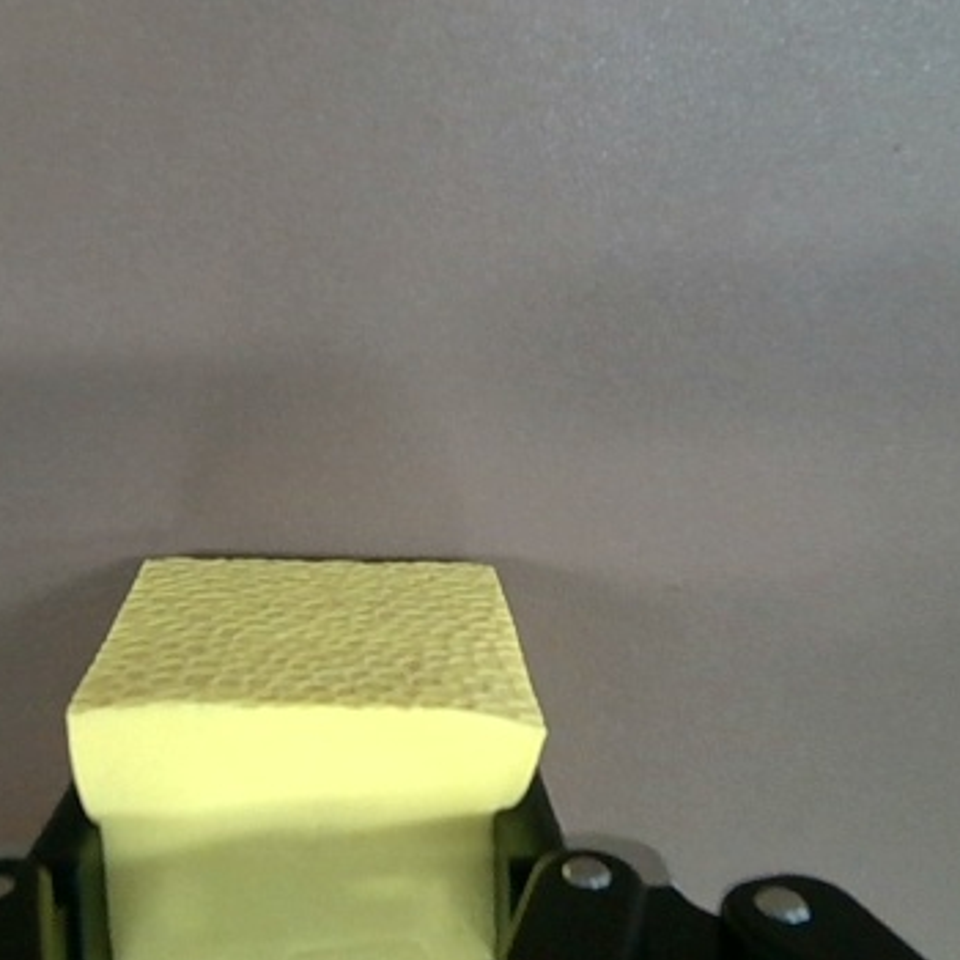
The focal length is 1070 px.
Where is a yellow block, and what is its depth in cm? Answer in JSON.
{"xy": [305, 733], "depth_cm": 12.3}
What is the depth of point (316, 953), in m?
0.129
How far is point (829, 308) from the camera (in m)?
0.187
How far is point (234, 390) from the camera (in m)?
0.187
